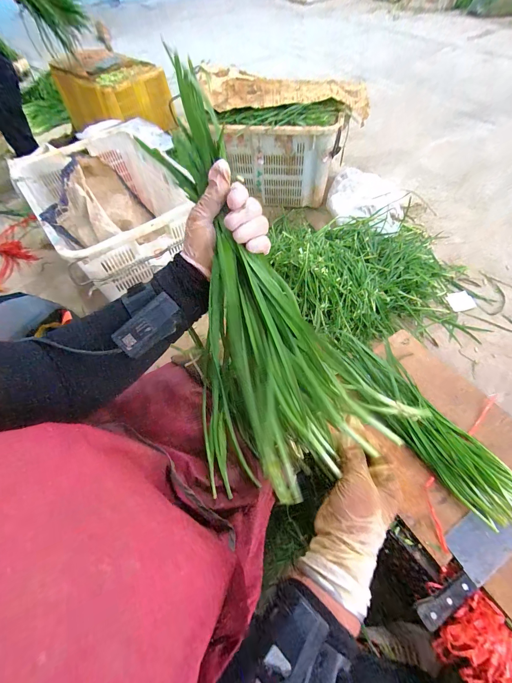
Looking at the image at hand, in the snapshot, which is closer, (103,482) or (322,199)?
(103,482)

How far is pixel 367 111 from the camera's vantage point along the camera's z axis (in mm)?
1178

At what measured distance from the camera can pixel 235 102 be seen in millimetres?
1100

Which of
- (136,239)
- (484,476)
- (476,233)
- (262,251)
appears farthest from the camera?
(476,233)

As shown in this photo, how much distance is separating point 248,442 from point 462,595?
0.390 meters

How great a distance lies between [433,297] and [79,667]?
1.189 m

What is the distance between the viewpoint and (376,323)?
96.5cm

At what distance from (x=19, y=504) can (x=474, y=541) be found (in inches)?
23.77

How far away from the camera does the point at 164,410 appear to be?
373mm

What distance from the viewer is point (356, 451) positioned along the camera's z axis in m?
0.306

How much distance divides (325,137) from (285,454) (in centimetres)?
117.7

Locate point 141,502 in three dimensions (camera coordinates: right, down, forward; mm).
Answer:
(-92, 128, 226)

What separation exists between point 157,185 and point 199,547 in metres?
1.375

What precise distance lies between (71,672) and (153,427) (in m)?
0.228

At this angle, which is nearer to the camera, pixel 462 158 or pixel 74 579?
pixel 74 579

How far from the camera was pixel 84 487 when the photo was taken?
195 mm

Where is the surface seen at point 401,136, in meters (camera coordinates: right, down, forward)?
(0.845, -1.190, 1.639)

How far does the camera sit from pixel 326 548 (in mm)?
257

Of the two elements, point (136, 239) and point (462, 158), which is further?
point (462, 158)

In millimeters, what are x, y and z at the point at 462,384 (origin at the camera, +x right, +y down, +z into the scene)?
(429, 90, 586)

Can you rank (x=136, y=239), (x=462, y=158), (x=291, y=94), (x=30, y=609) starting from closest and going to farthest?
1. (x=30, y=609)
2. (x=136, y=239)
3. (x=291, y=94)
4. (x=462, y=158)

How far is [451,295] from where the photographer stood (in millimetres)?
1049

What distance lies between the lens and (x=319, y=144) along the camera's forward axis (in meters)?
1.077
